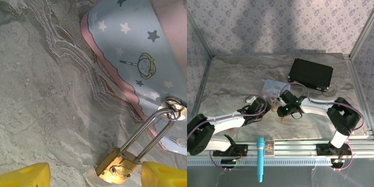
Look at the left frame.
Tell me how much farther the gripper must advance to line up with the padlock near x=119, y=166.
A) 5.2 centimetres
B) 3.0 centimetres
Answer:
B)
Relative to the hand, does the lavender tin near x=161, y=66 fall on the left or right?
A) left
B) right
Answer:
B)
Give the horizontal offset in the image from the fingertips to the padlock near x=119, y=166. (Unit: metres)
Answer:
0.019 metres right.
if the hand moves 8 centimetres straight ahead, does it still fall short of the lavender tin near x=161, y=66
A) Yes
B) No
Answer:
B)
